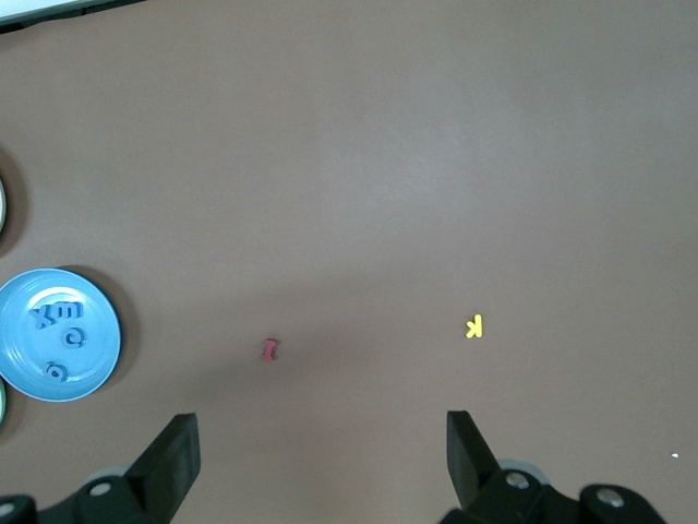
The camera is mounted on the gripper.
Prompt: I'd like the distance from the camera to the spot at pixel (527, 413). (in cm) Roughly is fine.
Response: Approximately 61 centimeters.

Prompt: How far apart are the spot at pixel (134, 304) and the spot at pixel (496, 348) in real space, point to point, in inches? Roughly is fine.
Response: Somewhere around 21 inches.

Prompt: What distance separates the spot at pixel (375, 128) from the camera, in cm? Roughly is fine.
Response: 58 centimeters, roughly.

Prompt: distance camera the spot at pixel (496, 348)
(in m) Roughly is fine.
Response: Around 0.60 meters.

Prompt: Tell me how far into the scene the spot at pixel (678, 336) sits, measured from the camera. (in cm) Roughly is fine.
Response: Maybe 59 centimeters.

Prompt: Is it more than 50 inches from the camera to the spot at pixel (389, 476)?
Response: no

